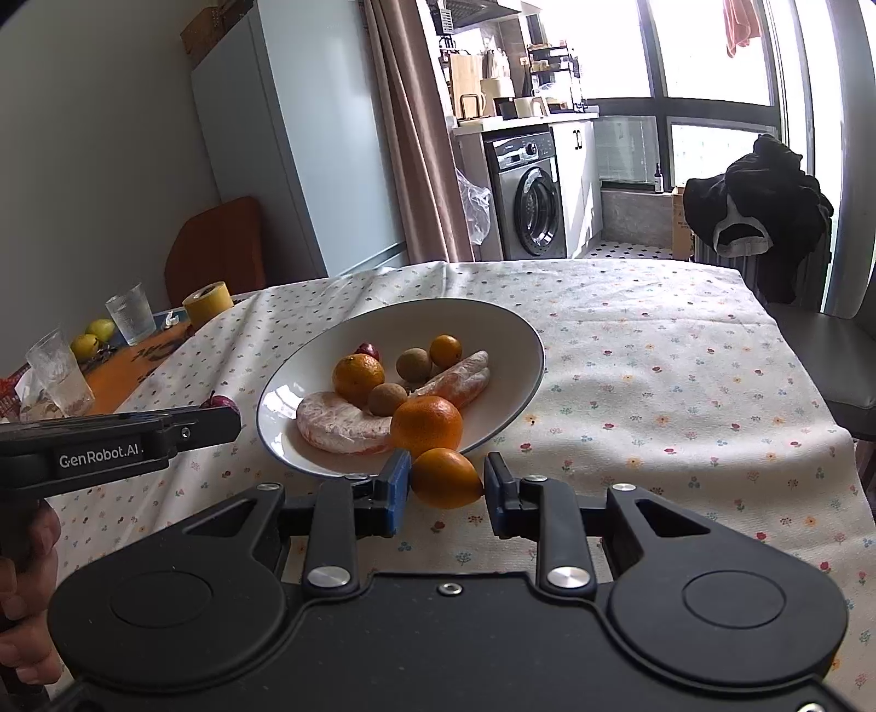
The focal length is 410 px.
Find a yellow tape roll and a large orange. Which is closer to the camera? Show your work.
Yellow tape roll: pixel (211, 300), depth ≈ 54.5 cm
Large orange: pixel (424, 424), depth ≈ 22.3 cm
Compare the depths: 22.3 < 54.5
Closer to the camera: large orange
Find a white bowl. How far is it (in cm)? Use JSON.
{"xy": [494, 329], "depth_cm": 31.6}
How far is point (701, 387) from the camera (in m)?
0.251
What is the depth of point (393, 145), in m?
1.120
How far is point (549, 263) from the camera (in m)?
0.495
